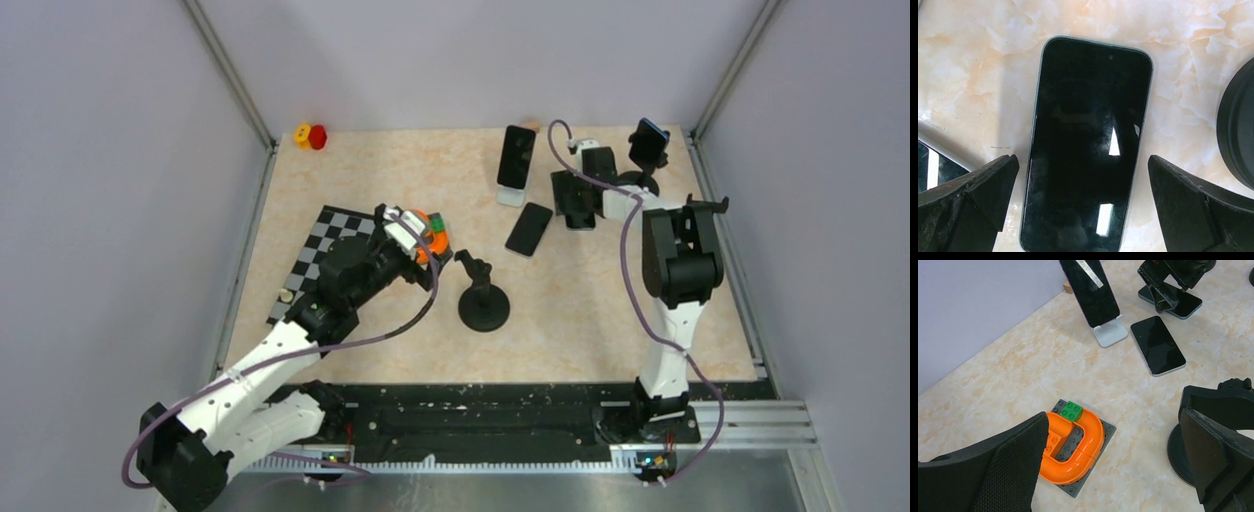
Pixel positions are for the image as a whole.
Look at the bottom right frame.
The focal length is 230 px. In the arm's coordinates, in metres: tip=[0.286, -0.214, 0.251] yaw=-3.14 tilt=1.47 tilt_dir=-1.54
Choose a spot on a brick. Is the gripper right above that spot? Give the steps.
Brick: at (1073, 410)
Spot straight below the gripper: (1150, 485)
Error right in the picture ≈ -0.121 m
Error up in the picture ≈ 0.119 m
Picture right, in the arm's axes = (cos(yaw), sin(yaw)) = (cos(-3.14), sin(-3.14)) = (-1.000, -0.002)
Picture up, in the arm's axes = (-sin(yaw), cos(yaw)) = (0.002, -1.000)
Move = error right × picture right + error up × picture up = -0.121 × (-1.000, -0.002) + 0.119 × (0.002, -1.000) = (0.121, -0.119) m
Target = tip + move = (0.286, -0.214) + (0.121, -0.119) = (0.407, -0.333) m
Length of the move = √(0.121² + (-0.119)²) = 0.170 m
Lined up (within 0.02 m)? 0.170 ≥ 0.02, so no
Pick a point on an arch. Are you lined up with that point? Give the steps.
Arch: at (1092, 437)
Spot straight below the gripper: (1150, 485)
Error right in the picture ≈ -0.086 m
Error up in the picture ≈ 0.069 m
Picture right, in the arm's axes = (cos(yaw), sin(yaw)) = (cos(-3.14), sin(-3.14)) = (-1.000, -0.002)
Picture up, in the arm's axes = (-sin(yaw), cos(yaw)) = (0.002, -1.000)
Move = error right × picture right + error up × picture up = -0.086 × (-1.000, -0.002) + 0.069 × (0.002, -1.000) = (0.086, -0.069) m
Target = tip + move = (0.286, -0.214) + (0.086, -0.069) = (0.372, -0.283) m
Length of the move = √(0.086² + (-0.069)²) = 0.110 m
Lined up (within 0.02 m)? 0.110 ≥ 0.02, so no
